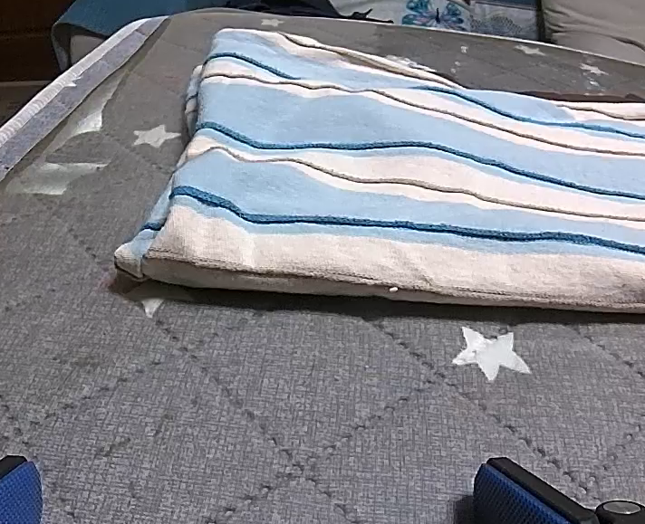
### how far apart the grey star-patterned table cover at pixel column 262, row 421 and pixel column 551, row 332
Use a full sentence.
The segment joining the grey star-patterned table cover at pixel column 262, row 421 and pixel column 551, row 332 has a length of 10.3 cm.

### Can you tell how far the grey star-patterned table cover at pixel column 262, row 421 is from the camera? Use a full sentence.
Measured from the camera, the grey star-patterned table cover at pixel column 262, row 421 is 17.8 cm away.

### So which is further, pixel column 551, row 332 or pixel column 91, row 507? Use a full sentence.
In terms of distance to the camera, between pixel column 551, row 332 and pixel column 91, row 507 the larger belongs to pixel column 551, row 332.

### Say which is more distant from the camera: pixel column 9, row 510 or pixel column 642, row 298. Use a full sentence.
Depth comparison of pixel column 9, row 510 and pixel column 642, row 298: the farther is pixel column 642, row 298.

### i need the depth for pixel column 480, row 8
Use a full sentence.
The depth of pixel column 480, row 8 is 173.1 cm.

